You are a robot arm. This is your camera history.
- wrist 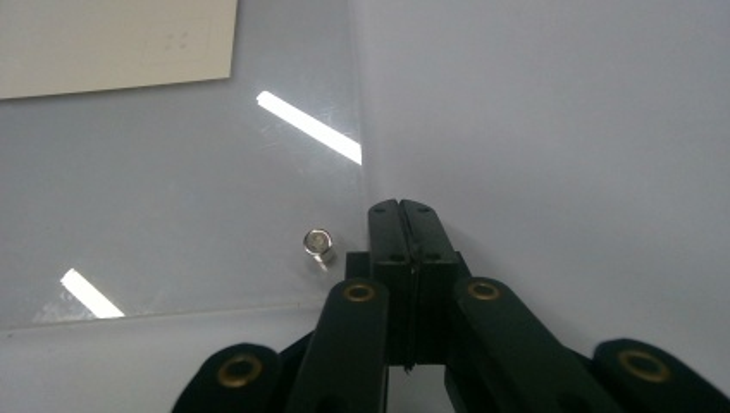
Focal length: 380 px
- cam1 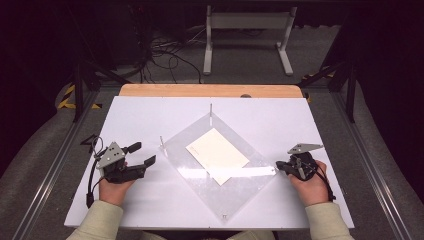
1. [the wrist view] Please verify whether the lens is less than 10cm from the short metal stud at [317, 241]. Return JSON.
{"result": false}
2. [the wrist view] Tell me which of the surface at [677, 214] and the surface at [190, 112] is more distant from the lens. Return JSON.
{"result": "surface at [190, 112]"}
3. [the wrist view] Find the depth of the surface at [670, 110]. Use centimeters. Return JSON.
{"result_cm": 15.3}
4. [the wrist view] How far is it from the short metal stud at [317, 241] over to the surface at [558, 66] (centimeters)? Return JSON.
{"result_cm": 13.1}
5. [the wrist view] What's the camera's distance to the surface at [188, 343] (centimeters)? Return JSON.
{"result_cm": 12.8}
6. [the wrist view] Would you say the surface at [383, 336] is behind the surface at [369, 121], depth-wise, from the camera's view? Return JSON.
{"result": false}
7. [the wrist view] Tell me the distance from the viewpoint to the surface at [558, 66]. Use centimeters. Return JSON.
{"result_cm": 16.4}
